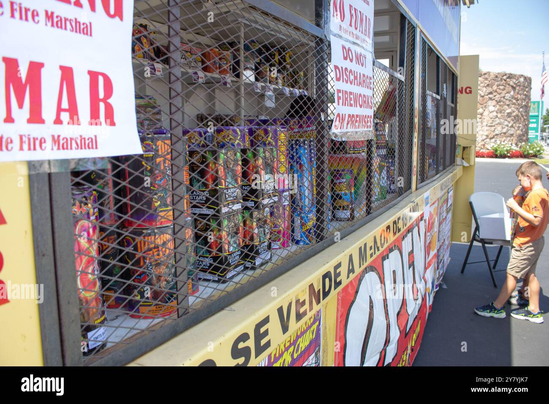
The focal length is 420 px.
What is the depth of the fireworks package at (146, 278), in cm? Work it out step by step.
Endpoints: (147, 228), (153, 318)
True span ≈ 29.5 cm
Span in pixels = √((153 − 147)² + (318 − 228)²) = 90 px
Distance from the camera = focal length × true span / span in pixels = 420 × 29.5 / 90 = 137.7 cm
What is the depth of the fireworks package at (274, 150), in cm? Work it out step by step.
Endpoints: (271, 125), (273, 189)
True span ≈ 32.4 cm
Span in pixels = √((273 − 271)² + (189 − 125)²) = 64 px
Distance from the camera = focal length × true span / span in pixels = 420 × 32.4 / 64 = 212.6 cm
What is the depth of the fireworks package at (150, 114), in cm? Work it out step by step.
Endpoints: (149, 95), (149, 130)
True span ≈ 11.2 cm
Span in pixels = 130 − 95 = 35 px
Distance from the camera = focal length × true span / span in pixels = 420 × 11.2 / 35 = 134.4 cm
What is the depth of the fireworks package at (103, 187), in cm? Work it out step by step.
Endpoints: (94, 158), (101, 223)
True span ≈ 19.3 cm
Span in pixels = √((101 − 94)² + (223 − 158)²) = 65 px
Distance from the camera = focal length × true span / span in pixels = 420 × 19.3 / 65 = 124.7 cm
